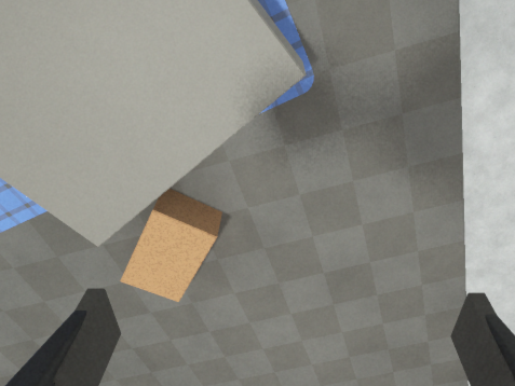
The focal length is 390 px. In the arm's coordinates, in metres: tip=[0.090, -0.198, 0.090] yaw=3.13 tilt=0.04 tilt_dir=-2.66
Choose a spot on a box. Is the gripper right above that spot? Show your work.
Box: at (106, 82)
Going straight down, the gripper lands at: (280, 107)
Offset right in the image ≈ -0.092 m
Offset up in the image ≈ 0.024 m
Image right, in the arm's axes = (cos(yaw), sin(yaw)) = (cos(3.13), sin(3.13)) = (-1.000, 0.012)
Image up, in the arm's axes = (-sin(yaw), cos(yaw)) = (-0.012, -1.000)
Move = offset right × image right + offset up × image up = -0.092 × (-1.000, 0.012) + 0.024 × (-0.012, -1.000) = (0.092, -0.025) m
New position = tip + move = (0.090, -0.198) + (0.092, -0.025) = (0.182, -0.223) m
Distance to move = √(0.092² + (-0.025)²) = 0.095 m
Lined up (within 0.02 m)? 0.095 ≥ 0.02, so no
